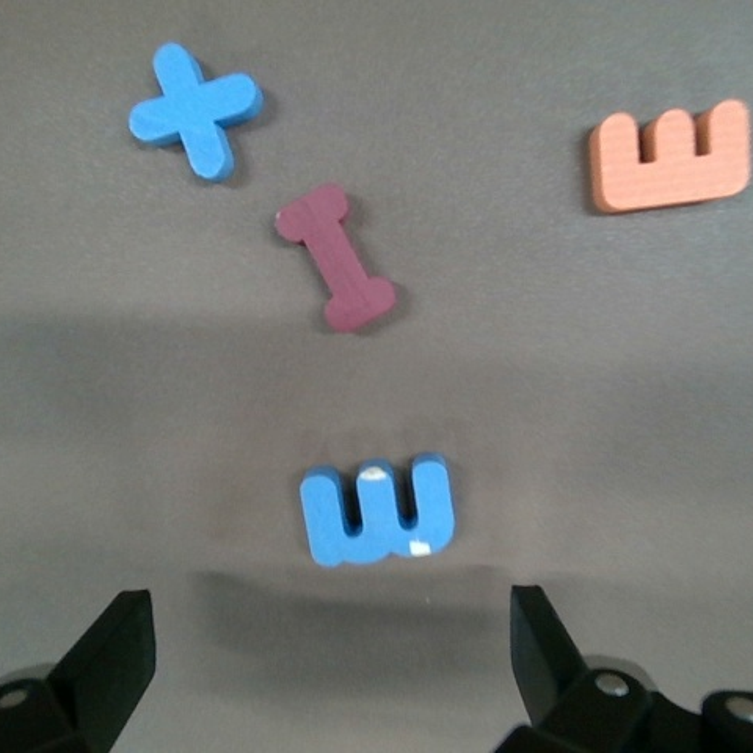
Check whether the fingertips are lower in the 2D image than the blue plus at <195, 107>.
Yes.
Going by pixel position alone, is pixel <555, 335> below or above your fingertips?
Pixel <555, 335> appears above the fingertips in the image.
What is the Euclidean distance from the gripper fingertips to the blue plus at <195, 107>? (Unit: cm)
The blue plus at <195, 107> is 12.8 cm away.
